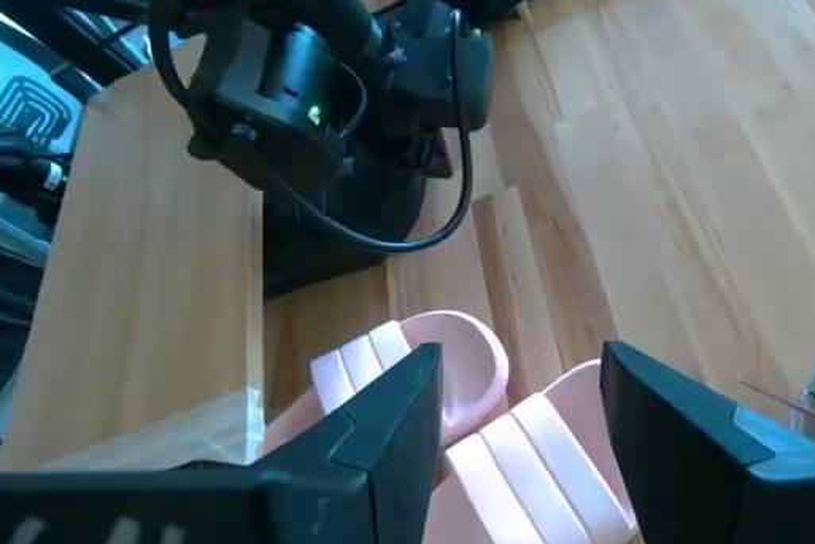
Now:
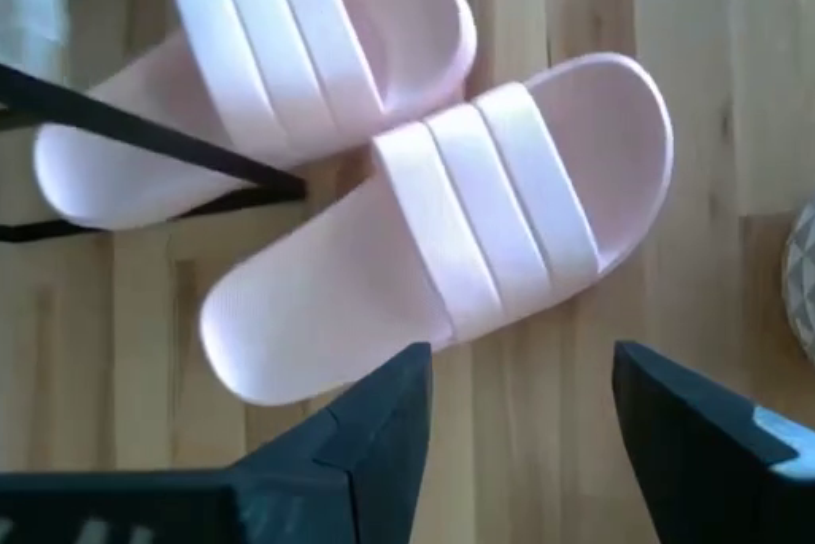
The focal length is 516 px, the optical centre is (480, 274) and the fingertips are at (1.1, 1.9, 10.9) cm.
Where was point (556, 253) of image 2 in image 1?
[592, 520]
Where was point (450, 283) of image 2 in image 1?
out of view
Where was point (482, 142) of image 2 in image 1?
[522, 444]
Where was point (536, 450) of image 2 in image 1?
out of view
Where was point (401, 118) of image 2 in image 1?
[462, 431]
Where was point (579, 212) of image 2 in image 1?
[602, 484]
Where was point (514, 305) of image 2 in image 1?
out of view
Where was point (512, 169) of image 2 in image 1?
[547, 461]
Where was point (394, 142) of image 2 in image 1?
[460, 451]
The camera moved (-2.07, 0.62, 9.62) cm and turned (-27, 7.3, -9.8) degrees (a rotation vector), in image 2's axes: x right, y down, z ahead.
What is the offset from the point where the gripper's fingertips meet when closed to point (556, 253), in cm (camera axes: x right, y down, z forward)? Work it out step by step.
Same point in image 1: (592, 520)
Lens distortion: small
Corrected for the turn = (592, 520) rotated by (27, -7.3, 9.8) degrees = (497, 268)
Disparity in x = 497 - 556 = -59 px
Pixels from centre = 497 - 480 = 17 px
Depth = (focal length * move right - pixels from centre * move ahead) / disparity = (516 * (-2.07) - 17 * 9.62) / (-59) = (-1068.12 - 163.54) / (-59) = -1231.66 / (-59) = 20.9 cm
Right of the camera = (x - centre x) * depth / focal length = (556 - 480) * 20.9 / 516 = 3.1 cm
Down from the camera = (y - centre y) * depth / focal length = (253 - 274) * 20.9 / 516 = -0.9 cm
Offset = (right, down, depth) - fingertips = (3.1, -0.9, 20.9) - (1.1, 1.9, 10.9) = (2.0, -2.8, 10.0) cm
Between the fingers? no
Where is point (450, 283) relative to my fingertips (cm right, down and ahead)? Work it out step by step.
Same point in image 1: out of view, so can't triangulate
Depth by eye ~ 21.0 cm
Right of the camera = (x - centre x) * depth / focal length = (450 - 480) * 21.0 / 516 = -1.2 cm
Down from the camera = (y - centre y) * depth / focal length = (283 - 274) * 21.0 / 516 = 0.4 cm
Offset = (right, down, depth) - fingertips = (-1.2, 0.4, 21.0) - (1.1, 1.9, 10.9) = (-2.3, -1.5, 10.1) cm
Between the fingers? no
